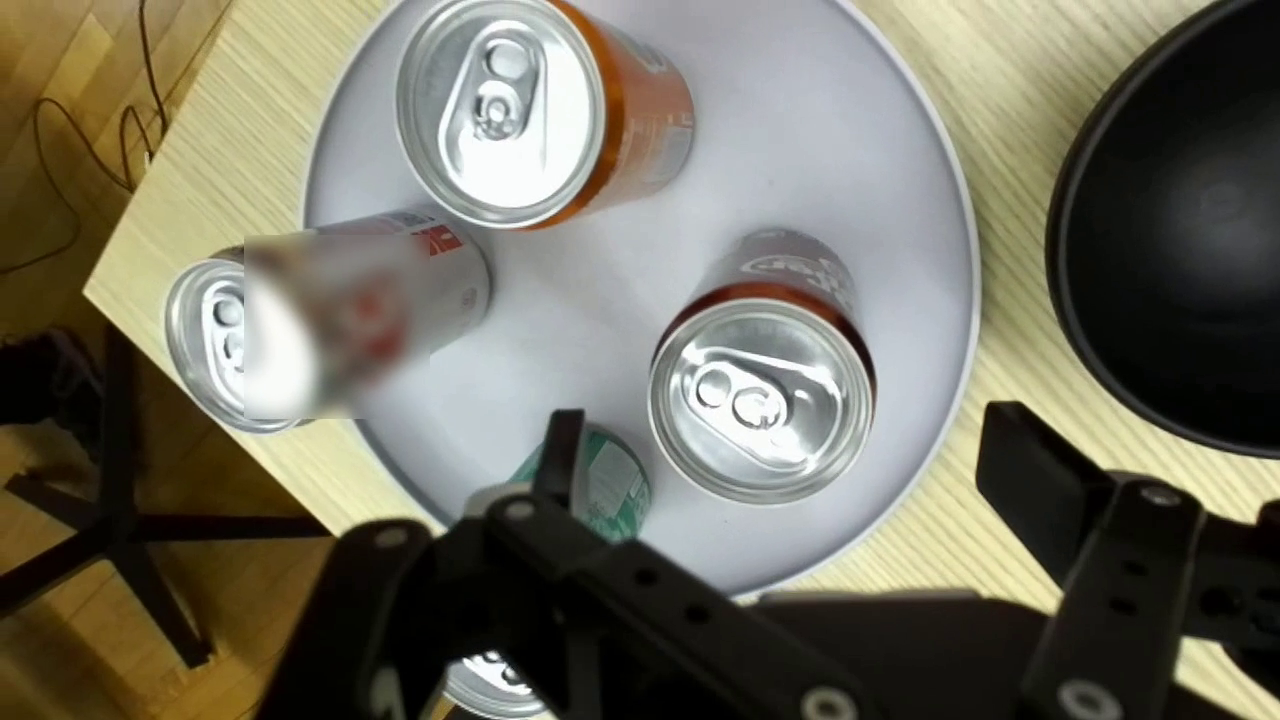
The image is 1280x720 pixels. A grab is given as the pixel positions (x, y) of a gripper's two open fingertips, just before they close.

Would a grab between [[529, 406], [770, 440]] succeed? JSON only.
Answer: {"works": false, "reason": "finger_hits_object"}

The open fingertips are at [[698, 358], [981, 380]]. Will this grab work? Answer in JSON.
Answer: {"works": false, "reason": "finger_hits_object"}

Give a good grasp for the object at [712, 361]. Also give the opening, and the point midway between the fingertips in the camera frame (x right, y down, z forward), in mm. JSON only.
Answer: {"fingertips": [[643, 317], [907, 416]], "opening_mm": 78, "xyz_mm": [35, 4, 204]}

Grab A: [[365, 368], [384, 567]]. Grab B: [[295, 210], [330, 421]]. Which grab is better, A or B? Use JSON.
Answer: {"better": "B", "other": "finger_hits_object"}

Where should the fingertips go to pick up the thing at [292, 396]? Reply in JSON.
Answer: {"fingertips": [[262, 205], [361, 433]]}

